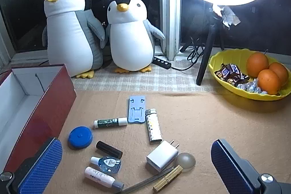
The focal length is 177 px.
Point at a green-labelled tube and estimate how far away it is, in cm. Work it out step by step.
Pixel: (111, 123)
Opposite edges: (94, 124), (127, 121)
Size in pixels = √((127 − 94)² + (124 − 121)²) = 33 px
True size ≈ 7.0 cm
Distance = focal length × true size ÷ size in pixels = 177 × 7.0 ÷ 33 = 37.5 cm
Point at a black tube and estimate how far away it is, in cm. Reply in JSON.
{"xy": [108, 149], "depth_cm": 31.4}
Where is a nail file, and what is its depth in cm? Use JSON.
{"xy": [140, 183], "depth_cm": 26.9}
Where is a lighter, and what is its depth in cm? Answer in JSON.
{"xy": [153, 125], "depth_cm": 35.5}
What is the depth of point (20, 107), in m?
0.427
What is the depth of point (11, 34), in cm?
61.3
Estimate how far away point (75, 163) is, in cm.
30.7
